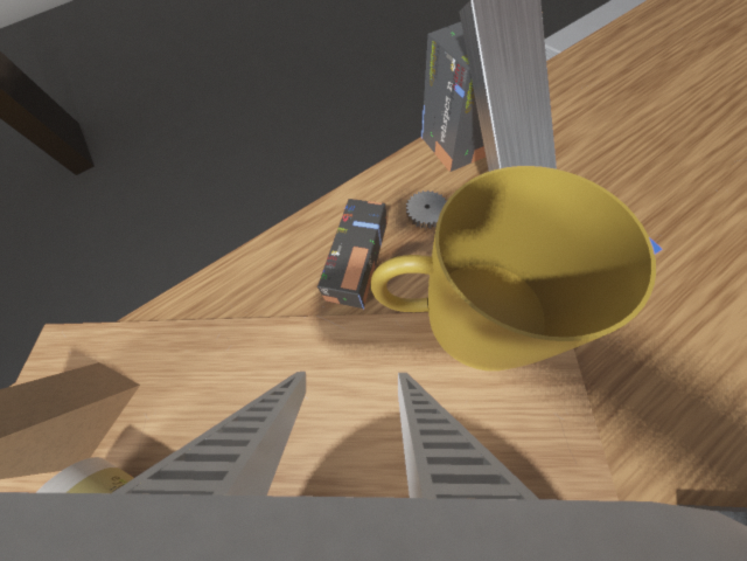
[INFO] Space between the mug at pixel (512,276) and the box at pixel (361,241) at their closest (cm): 2.1
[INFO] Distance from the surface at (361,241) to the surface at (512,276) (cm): 12.7
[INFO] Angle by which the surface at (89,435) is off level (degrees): 90
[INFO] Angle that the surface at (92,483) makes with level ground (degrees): 56
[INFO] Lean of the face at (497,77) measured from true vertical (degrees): 41
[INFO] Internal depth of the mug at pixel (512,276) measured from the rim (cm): 10.0
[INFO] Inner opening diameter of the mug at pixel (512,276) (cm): 9.2
